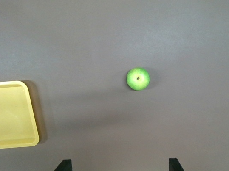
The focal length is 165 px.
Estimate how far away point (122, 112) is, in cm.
64.1
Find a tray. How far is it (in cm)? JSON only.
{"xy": [11, 114], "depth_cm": 65.5}
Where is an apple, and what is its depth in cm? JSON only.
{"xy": [138, 79], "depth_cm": 54.6}
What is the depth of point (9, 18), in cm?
57.6
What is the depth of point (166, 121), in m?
0.644
